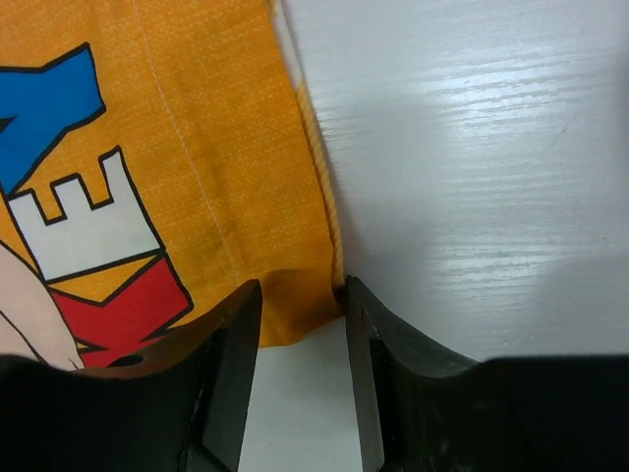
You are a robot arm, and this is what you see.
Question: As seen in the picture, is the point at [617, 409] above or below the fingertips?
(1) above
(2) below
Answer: 2

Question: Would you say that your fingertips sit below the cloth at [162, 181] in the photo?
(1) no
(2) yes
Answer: 2

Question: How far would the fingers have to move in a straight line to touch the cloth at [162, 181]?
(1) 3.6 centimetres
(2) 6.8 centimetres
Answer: 2

